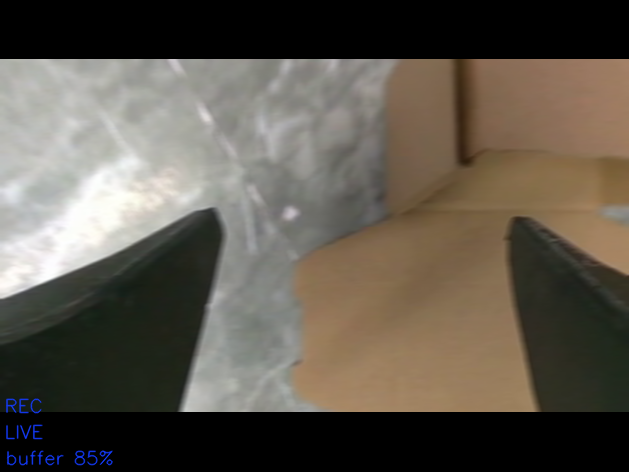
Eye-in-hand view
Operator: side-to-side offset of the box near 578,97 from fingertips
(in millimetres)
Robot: Right 60 mm.
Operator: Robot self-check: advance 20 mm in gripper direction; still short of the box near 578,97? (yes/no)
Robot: Yes.
